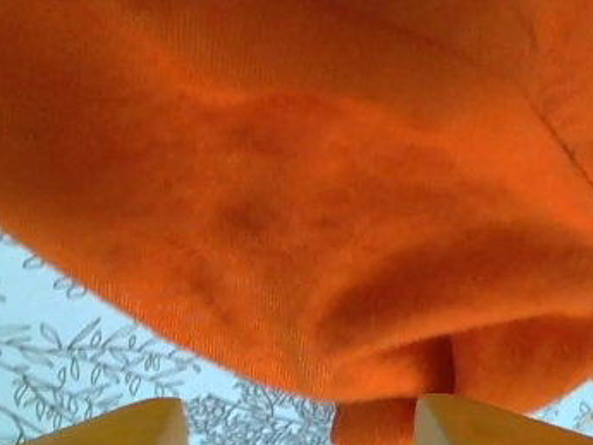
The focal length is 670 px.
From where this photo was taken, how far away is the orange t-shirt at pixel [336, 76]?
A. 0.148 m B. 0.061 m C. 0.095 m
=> C. 0.095 m
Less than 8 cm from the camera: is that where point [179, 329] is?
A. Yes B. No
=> B. No
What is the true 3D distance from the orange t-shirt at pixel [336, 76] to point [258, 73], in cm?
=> 1.1 cm
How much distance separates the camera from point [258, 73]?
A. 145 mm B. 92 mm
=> B. 92 mm
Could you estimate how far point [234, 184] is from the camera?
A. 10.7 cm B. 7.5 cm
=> A. 10.7 cm
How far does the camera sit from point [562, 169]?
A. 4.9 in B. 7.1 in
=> A. 4.9 in
